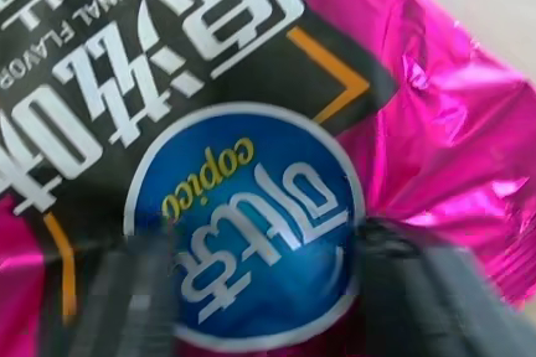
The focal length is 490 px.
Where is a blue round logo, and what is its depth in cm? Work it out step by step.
Pixel: (261, 192)
Endpoints: (195, 113), (310, 337)
Span in the image = √((310 − 195)² + (337 − 113)²) = 252 px
Real span ≈ 4.7 cm
Depth = focal length × real span / span in the image = 490 × 4.7 / 252 = 9.1 cm
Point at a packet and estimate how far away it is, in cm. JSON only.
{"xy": [220, 68], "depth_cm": 9.8}
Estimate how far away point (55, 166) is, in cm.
10.0
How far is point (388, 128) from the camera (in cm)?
9.5
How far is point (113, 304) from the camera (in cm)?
7.2
